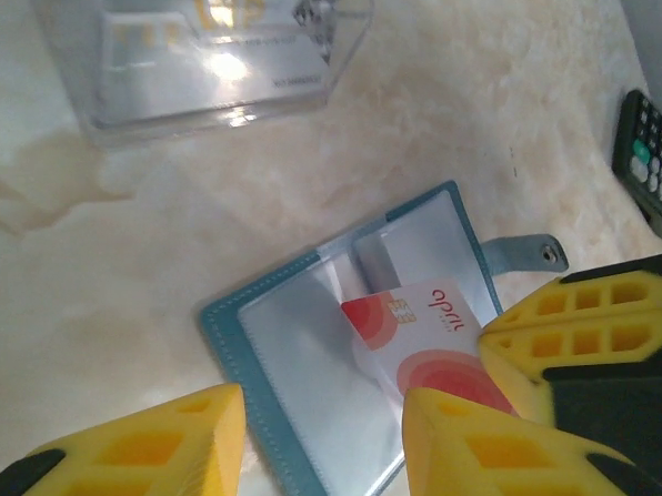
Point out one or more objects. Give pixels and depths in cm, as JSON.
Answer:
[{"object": "black calculator", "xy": [652, 162], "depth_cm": 40.6}, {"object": "red-and-white card", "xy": [417, 323], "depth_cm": 17.0}, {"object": "card holder", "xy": [294, 367], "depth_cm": 16.5}]

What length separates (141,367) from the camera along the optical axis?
0.141 m

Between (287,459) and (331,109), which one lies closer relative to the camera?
(287,459)

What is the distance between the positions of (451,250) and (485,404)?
0.088 meters

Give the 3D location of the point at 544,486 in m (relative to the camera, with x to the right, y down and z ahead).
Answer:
(0.029, 0.032, 0.059)

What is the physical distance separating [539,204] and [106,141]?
0.903 ft

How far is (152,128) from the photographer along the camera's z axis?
0.153 meters

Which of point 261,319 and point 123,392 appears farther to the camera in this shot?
point 261,319

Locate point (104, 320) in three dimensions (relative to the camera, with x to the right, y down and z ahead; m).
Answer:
(-0.072, 0.023, 0.137)

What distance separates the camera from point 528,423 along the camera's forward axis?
2.91 inches

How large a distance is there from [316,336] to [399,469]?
0.071 meters

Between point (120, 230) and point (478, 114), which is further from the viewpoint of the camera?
point (478, 114)

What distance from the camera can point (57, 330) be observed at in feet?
0.422

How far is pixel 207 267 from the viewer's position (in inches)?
6.28

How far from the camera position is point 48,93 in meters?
0.137

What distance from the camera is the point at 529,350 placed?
14.4 centimetres

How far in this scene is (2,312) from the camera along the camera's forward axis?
0.121 meters

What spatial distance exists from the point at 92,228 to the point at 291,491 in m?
0.118
